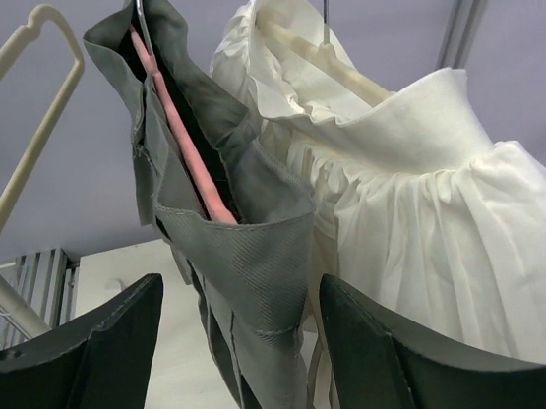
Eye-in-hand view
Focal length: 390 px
### Please find the distance between the cloth at (248, 266) and the gripper's fingertips. I need it in m.
0.031 metres

### I need to line up with the metal hook at (144, 26). How far sideways, in m?
Left by 0.073 metres

### Distance from the jaw tips to the metal hook at (144, 26) along the approach axis, in m?
0.223 metres

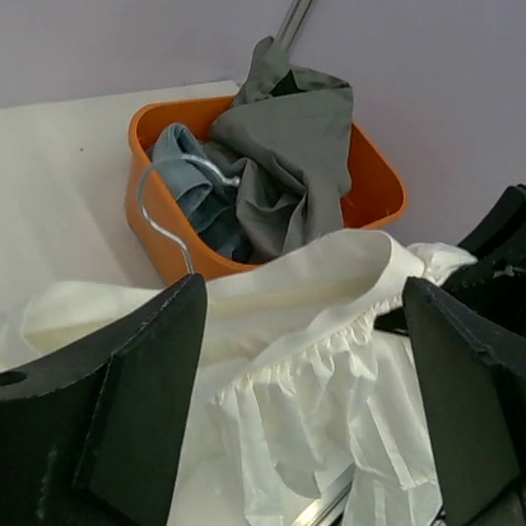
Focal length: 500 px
### Please find the distance between the cloth at (301, 389) and the gripper's fingertips. I need it in m.
0.166 metres

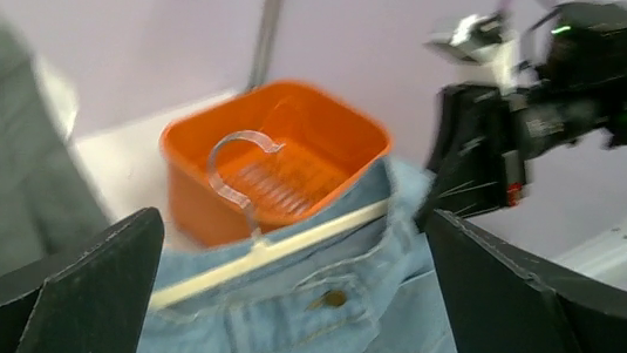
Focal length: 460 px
### Please find the distance between the denim at (327, 344) and the gripper's fingertips. I need it in m.
0.221 metres

